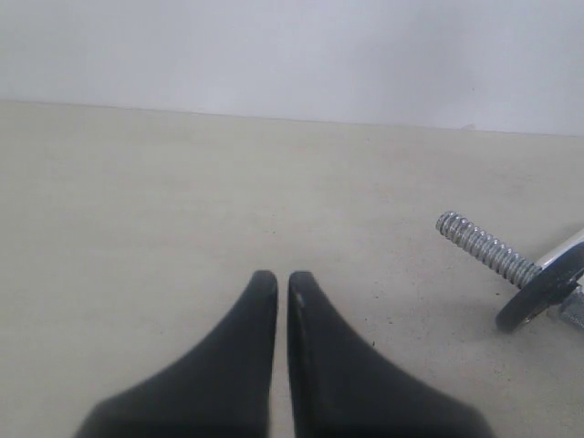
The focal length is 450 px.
What's the distance from my viewpoint to the surface at [46, 165]? Measure in centimeters. 52.1 cm
What's the distance from my viewpoint to the surface at [307, 70]? Measure in centimeters. 64.2 cm
What's the distance from my viewpoint to the surface at [16, 56]? Measure in centimeters. 60.9 cm
What's the distance from my viewpoint to the surface at [124, 24]? Measure in centimeters. 59.3 cm
What's the distance from my viewpoint to the surface at [519, 412]? Measure in centimeters. 30.7 cm
What's the distance from my viewpoint to the surface at [412, 169]? Measure in centimeters. 59.1 cm
How far from the camera would you say the surface at [323, 244] is? Measure in centimeters. 44.3 cm
Distance, the surface at [124, 24] to the surface at [323, 244]? Measure in centimeters. 39.9 cm
